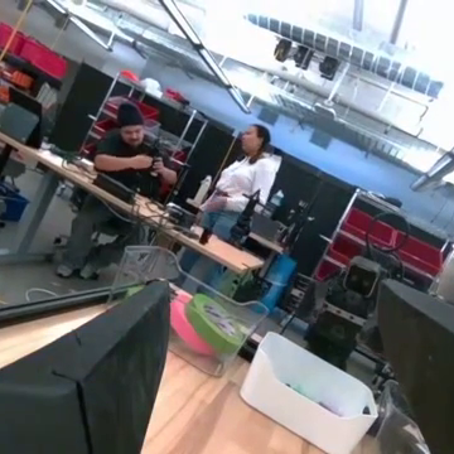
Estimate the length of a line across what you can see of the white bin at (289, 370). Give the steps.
Actual size ≈ 18.6 cm
Edges: (251, 364), (367, 430)
Size in the image = √((367 - 251)² + (430 - 364)²) = 133 px
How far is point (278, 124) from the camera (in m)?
5.139
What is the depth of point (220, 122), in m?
4.909
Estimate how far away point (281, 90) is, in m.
4.965
